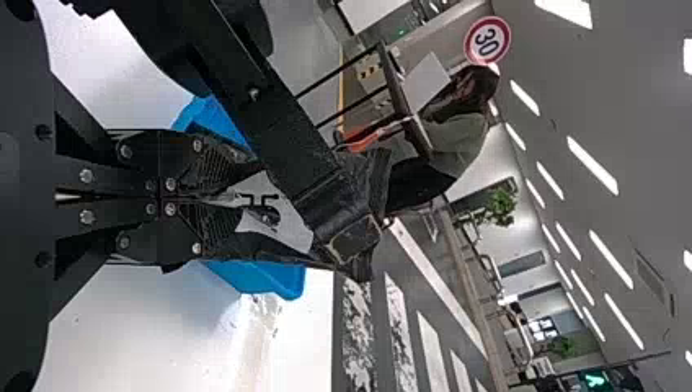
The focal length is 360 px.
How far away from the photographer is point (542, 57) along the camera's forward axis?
4644mm

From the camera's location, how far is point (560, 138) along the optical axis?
5.176m

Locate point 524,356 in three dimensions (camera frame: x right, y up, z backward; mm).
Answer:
(3254, -3041, -6585)

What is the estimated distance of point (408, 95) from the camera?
180.1 cm

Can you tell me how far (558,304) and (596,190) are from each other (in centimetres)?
340.0

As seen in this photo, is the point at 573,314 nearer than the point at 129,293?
No

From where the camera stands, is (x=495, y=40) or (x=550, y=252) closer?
(x=495, y=40)

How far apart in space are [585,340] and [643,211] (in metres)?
4.232

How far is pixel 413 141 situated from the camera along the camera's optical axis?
6.044ft

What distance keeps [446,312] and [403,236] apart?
125.1cm

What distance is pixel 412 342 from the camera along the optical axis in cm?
316.0

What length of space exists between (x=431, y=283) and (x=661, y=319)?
3.016m

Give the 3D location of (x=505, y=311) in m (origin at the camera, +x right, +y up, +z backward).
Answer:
(3.262, -2.467, -7.461)

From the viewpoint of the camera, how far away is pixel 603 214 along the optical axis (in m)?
4.954

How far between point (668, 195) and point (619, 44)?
1550 millimetres

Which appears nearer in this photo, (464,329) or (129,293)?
(129,293)

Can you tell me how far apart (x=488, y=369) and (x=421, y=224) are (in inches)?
99.74

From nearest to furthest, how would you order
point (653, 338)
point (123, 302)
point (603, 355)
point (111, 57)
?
1. point (123, 302)
2. point (111, 57)
3. point (653, 338)
4. point (603, 355)

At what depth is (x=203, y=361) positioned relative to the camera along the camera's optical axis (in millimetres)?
368

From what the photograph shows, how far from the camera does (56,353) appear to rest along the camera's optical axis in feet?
0.866

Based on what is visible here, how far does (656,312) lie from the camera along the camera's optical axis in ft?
15.331

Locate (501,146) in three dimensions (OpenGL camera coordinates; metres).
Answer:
(3.038, 0.976, -7.114)

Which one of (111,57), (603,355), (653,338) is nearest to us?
(111,57)
